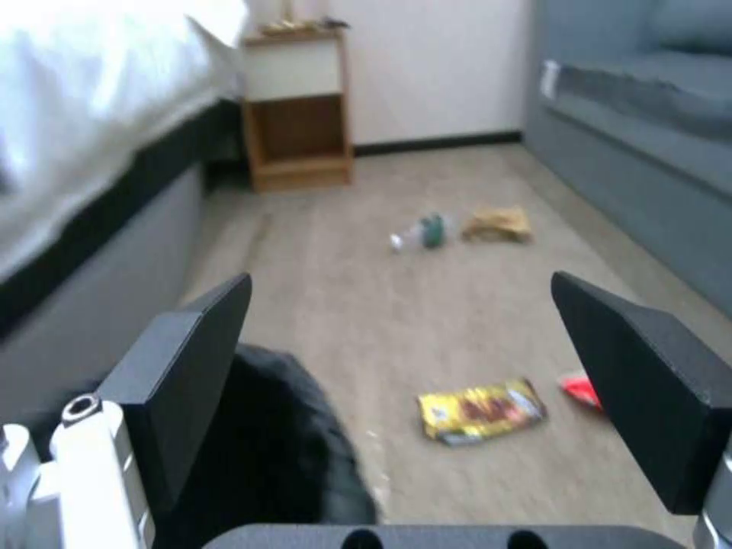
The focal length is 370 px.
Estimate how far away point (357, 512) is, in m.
0.213
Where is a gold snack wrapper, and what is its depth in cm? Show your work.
Location: (480, 410)
Edge pixels: (422, 423), (543, 403)
Apparent size = √((543 − 422)² + (423 − 403)²) = 123 px
True size ≈ 20.5 cm
Distance from the camera = focal length × true size ÷ apparent size = 370 × 20.5 ÷ 123 = 61.7 cm
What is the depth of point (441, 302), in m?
0.876
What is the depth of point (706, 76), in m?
0.903
